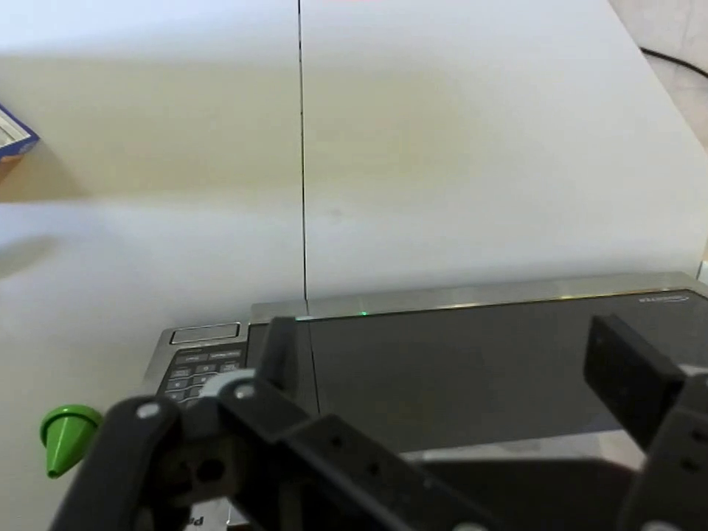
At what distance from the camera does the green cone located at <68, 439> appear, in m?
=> 0.569 metres
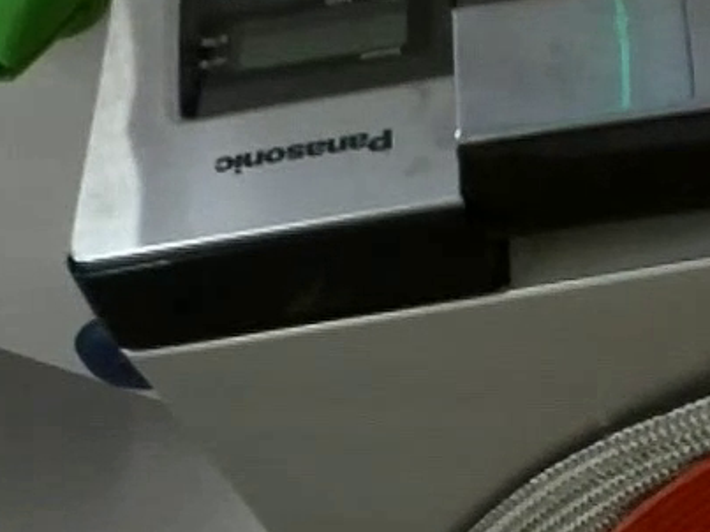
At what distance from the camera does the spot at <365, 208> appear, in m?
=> 0.285 metres
